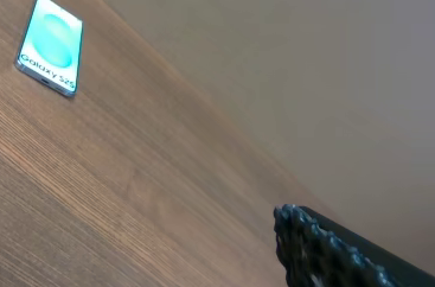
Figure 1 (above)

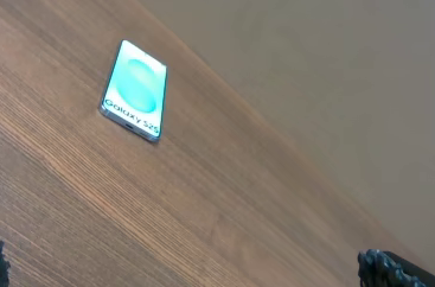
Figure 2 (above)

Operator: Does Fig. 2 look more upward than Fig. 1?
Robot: yes
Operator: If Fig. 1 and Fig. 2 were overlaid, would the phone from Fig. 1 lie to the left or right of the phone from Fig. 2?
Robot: left
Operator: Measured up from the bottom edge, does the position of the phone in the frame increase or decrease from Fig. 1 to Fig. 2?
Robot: decrease
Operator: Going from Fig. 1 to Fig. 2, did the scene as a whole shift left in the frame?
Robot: no
